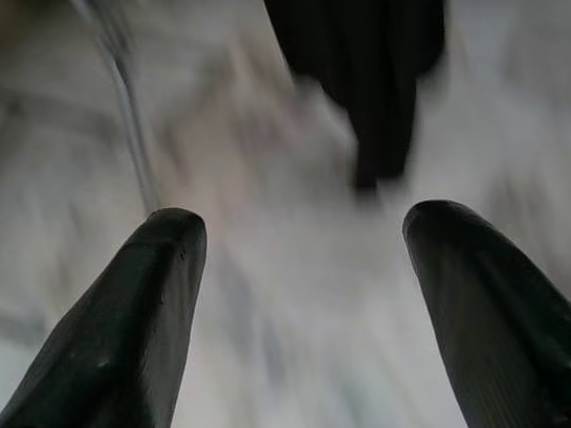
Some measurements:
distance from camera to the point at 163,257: 7.2 cm
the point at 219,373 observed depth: 73.9 cm
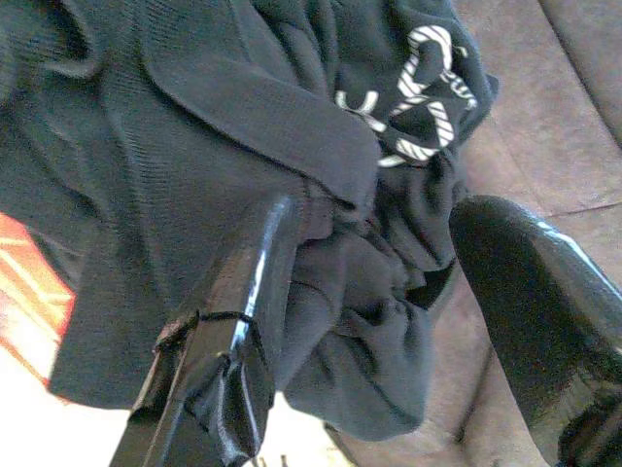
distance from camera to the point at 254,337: 6.5 cm
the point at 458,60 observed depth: 19.2 cm
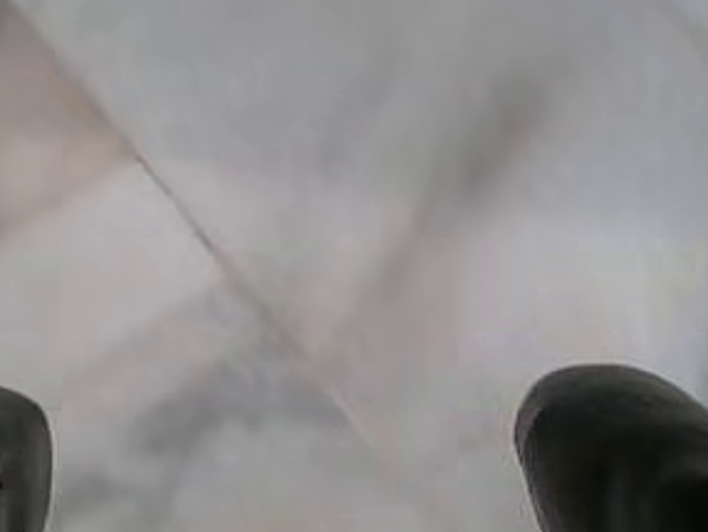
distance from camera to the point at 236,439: 67.9 cm
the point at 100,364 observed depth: 69.6 cm
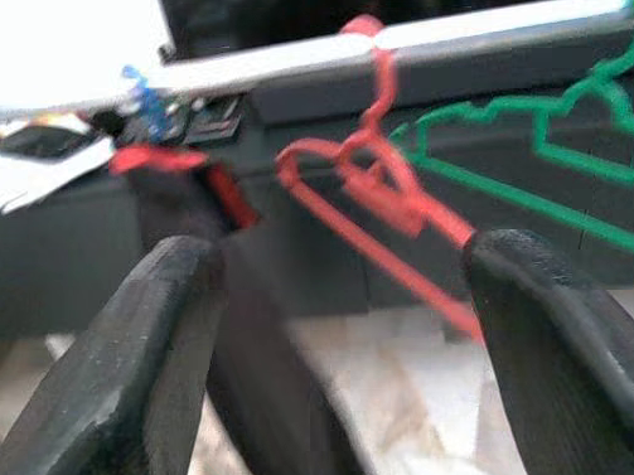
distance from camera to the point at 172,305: 7.3 cm
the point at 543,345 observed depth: 7.3 cm
